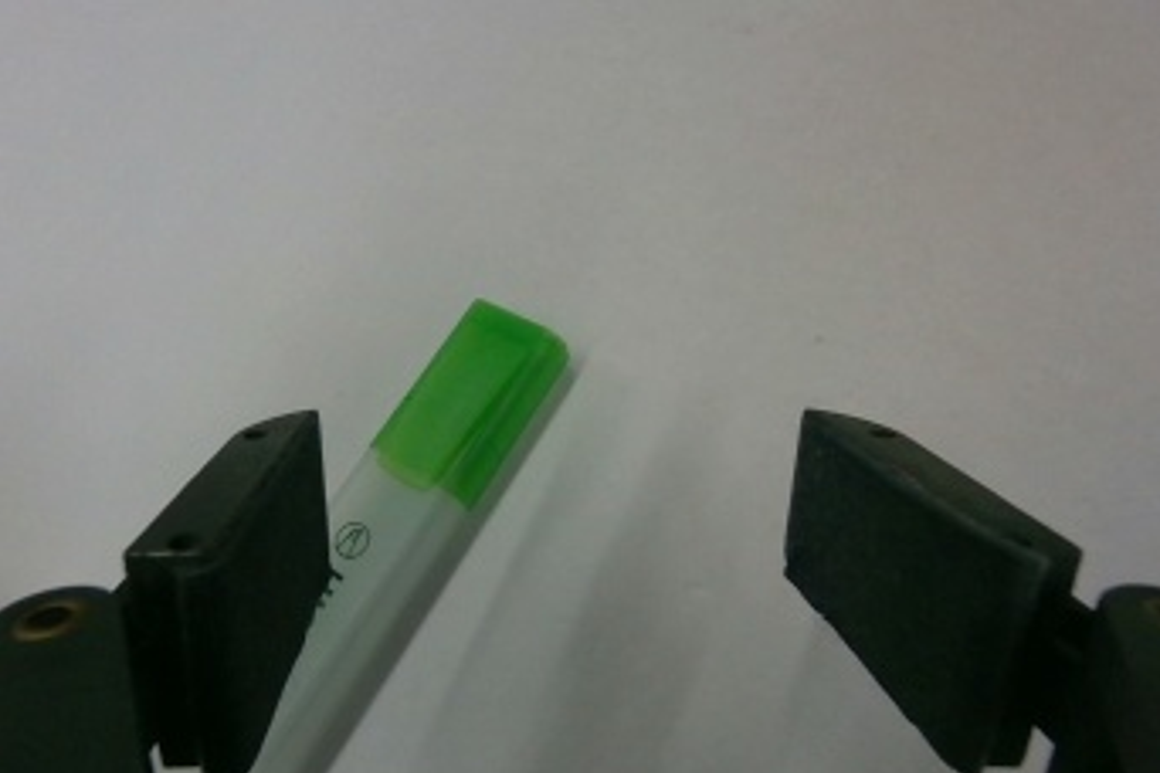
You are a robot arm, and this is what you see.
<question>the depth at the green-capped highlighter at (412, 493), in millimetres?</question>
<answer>142</answer>
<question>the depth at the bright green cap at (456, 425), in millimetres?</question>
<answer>146</answer>
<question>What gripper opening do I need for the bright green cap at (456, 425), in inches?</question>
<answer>0.9</answer>
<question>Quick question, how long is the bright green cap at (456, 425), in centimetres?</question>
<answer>4.0</answer>
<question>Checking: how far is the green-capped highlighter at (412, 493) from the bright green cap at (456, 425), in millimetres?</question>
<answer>16</answer>
